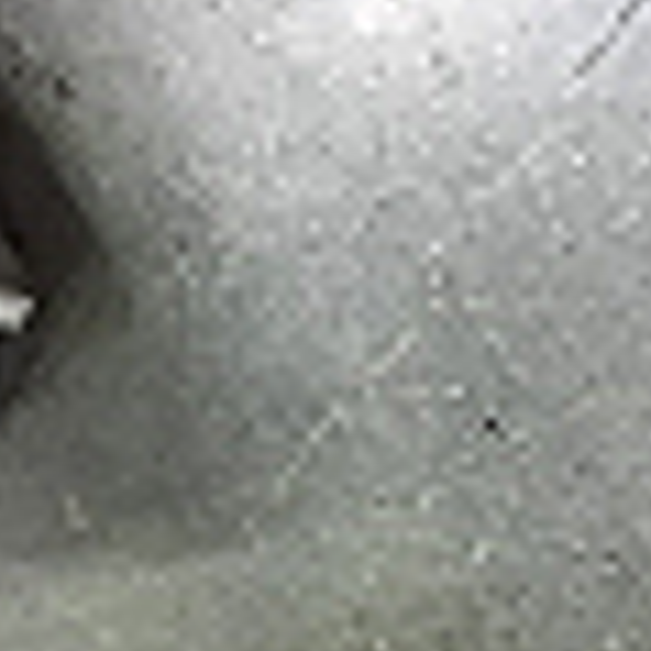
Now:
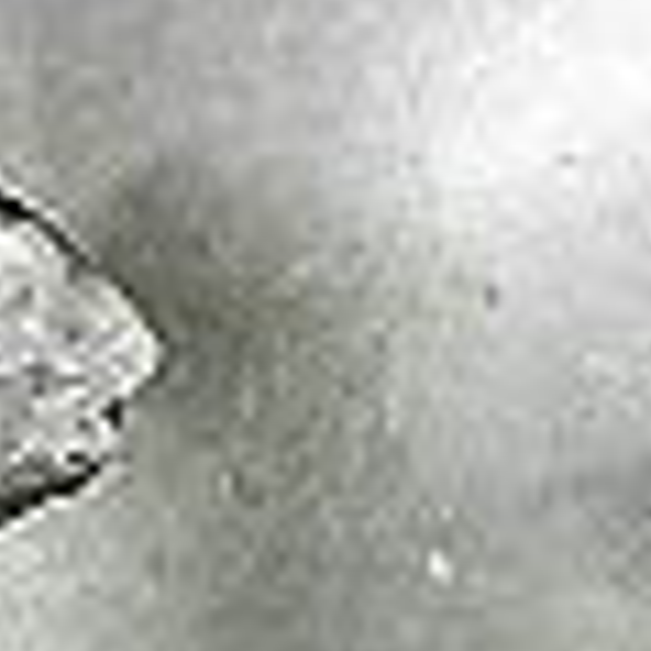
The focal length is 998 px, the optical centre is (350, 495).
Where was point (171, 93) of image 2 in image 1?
out of view
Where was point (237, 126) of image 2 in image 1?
out of view
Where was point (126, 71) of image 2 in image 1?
out of view
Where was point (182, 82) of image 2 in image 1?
out of view
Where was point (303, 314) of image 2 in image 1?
out of view
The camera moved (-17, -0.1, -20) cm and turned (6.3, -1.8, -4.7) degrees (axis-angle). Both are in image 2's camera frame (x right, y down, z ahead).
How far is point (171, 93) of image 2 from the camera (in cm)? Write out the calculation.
Same point in image 1: out of view, so can't triangulate
Estimated depth: about 71.9 cm
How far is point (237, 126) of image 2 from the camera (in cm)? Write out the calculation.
Same point in image 1: out of view, so can't triangulate
Estimated depth: about 68.8 cm
